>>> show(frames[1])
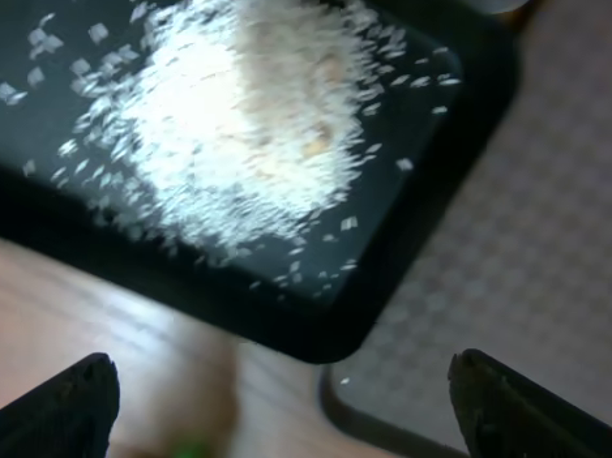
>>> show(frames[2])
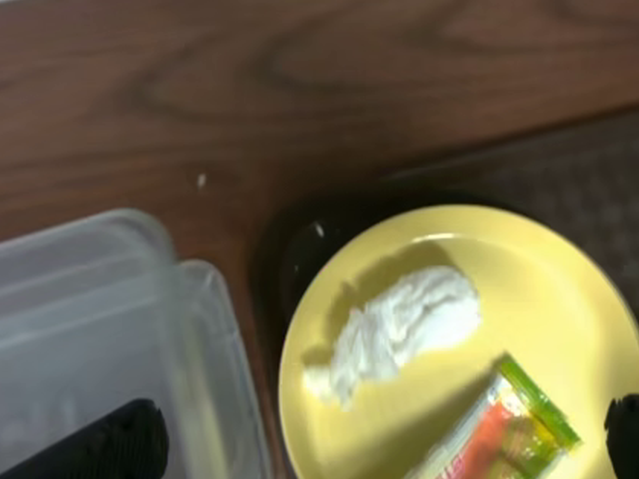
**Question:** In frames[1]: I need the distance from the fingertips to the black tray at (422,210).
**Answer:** 156 mm

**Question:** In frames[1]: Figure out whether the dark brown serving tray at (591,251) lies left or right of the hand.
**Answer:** right

